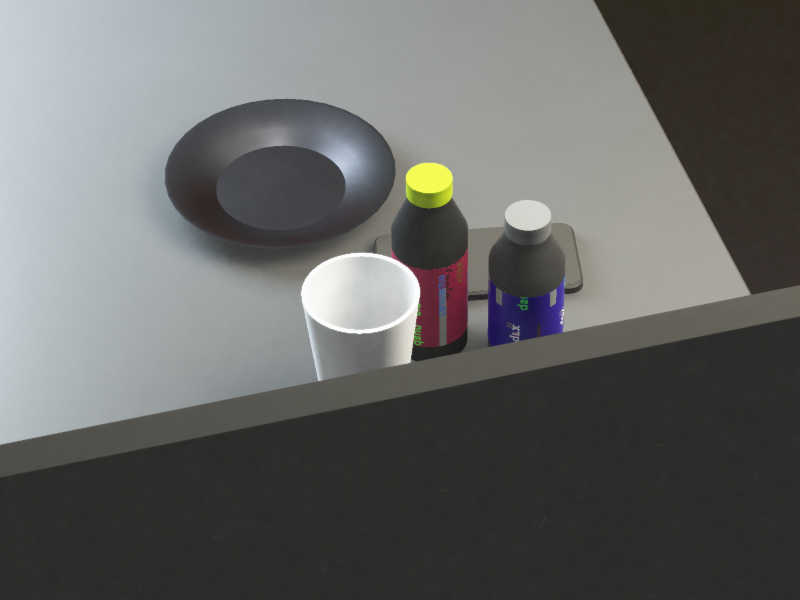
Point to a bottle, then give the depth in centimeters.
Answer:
(525, 277), 190.3 centimeters

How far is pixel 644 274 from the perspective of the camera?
2035 millimetres

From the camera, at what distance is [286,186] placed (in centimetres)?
210.2

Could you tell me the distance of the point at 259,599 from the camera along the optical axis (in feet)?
4.554

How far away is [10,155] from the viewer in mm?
2138

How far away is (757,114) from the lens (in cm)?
337.7

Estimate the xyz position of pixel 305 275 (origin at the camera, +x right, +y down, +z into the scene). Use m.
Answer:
(-0.066, -0.017, 2.039)

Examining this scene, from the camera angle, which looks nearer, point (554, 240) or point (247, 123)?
point (554, 240)

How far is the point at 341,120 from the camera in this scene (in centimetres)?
213.7

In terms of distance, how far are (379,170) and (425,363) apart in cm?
76.8

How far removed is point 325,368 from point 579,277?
22.5 cm

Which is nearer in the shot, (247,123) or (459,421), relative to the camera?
(459,421)

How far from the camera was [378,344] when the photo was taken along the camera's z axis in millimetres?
1857

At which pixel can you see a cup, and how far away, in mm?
(360,314), 1927 mm

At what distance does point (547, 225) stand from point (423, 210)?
0.264 ft

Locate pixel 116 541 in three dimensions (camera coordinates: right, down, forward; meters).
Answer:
(-0.129, 0.110, 1.336)

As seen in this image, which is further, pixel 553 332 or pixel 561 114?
pixel 561 114

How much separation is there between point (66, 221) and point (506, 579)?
0.743m

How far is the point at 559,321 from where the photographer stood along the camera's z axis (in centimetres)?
194.4
